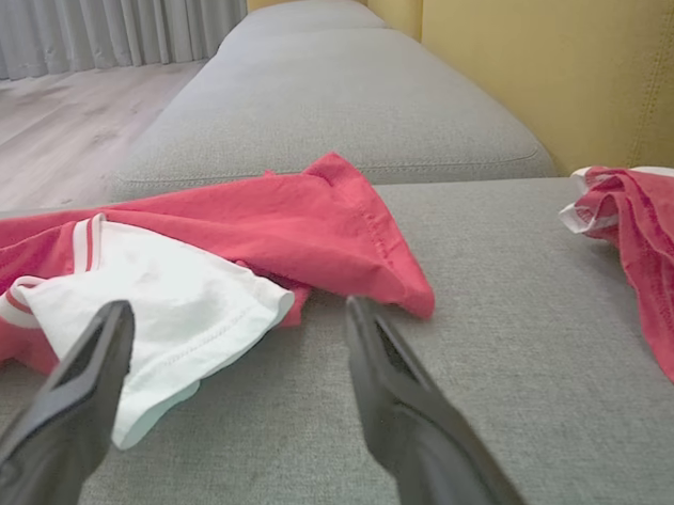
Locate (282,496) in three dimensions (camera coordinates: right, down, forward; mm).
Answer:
(-20, 89, 188)

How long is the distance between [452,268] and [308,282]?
0.323ft

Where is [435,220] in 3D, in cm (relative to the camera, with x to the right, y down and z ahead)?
(6.6, -2.2, 38.5)

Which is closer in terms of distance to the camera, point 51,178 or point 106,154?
point 51,178

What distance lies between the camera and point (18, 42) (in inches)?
130.81

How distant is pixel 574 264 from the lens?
1.095ft

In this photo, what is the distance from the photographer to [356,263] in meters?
0.266

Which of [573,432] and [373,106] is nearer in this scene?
[573,432]

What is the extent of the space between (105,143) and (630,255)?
197.4cm

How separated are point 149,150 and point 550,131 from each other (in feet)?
1.663

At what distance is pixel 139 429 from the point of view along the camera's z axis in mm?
173

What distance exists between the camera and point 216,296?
0.219 meters

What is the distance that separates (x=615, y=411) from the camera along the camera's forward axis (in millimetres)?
233

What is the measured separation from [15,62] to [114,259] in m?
4.027

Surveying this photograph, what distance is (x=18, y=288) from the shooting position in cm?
19.2

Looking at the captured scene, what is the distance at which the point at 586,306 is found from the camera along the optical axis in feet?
0.964

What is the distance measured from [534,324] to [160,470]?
191 mm

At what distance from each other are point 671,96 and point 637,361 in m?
0.413

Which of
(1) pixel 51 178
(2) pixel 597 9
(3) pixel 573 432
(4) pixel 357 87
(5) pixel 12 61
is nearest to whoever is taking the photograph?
(3) pixel 573 432

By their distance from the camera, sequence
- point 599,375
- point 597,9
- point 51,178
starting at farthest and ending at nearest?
point 51,178 > point 597,9 > point 599,375

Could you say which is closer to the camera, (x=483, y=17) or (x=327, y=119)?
(x=327, y=119)

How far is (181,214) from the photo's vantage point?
0.308 m

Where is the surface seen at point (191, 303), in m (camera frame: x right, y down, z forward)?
(-0.060, 0.021, 0.211)
